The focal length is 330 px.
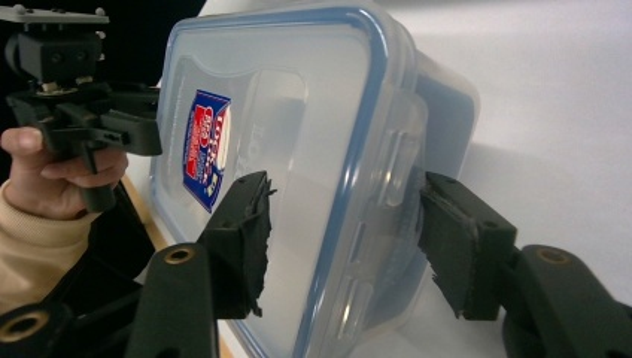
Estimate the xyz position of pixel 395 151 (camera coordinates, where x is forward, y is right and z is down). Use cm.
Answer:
(8.4, 2.1, -0.7)

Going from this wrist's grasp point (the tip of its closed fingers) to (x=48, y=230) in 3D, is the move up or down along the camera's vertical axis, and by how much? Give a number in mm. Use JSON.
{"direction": "down", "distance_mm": 43}

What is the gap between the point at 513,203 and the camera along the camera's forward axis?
0.465 ft

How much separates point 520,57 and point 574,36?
0.021 metres

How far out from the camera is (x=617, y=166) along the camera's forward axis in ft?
0.405

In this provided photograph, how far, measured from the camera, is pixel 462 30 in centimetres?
18.8

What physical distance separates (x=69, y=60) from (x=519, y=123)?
12.14 inches

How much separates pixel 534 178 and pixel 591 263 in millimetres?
38

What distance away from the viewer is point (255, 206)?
7.8 cm

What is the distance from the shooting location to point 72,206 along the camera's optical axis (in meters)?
0.301

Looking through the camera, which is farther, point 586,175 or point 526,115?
point 526,115

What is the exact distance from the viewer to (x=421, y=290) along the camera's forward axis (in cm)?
15.1

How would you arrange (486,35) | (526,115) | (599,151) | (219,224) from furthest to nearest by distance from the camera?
1. (486,35)
2. (526,115)
3. (599,151)
4. (219,224)

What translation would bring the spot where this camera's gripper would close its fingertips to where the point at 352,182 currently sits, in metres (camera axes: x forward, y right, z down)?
(-0.033, 0.000, -0.006)

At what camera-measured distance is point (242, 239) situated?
6.8cm

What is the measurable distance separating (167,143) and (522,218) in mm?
222

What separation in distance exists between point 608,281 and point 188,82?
0.230 metres

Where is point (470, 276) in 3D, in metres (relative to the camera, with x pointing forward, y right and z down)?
(0.071, 0.034, 0.022)

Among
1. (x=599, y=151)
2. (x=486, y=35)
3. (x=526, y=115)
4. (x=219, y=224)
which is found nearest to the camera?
(x=219, y=224)

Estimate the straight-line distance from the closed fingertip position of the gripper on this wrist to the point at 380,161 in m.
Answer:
0.033

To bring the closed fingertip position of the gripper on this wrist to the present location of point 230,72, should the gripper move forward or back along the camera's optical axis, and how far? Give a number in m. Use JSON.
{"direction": "forward", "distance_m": 0.055}

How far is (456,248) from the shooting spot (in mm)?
75

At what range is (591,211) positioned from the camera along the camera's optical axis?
124mm

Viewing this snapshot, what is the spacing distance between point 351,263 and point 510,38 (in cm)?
15.5

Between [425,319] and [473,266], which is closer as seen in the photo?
[473,266]

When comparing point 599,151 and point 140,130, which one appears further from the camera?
point 140,130

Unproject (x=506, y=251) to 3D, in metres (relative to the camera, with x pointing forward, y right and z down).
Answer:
(0.069, 0.041, 0.016)
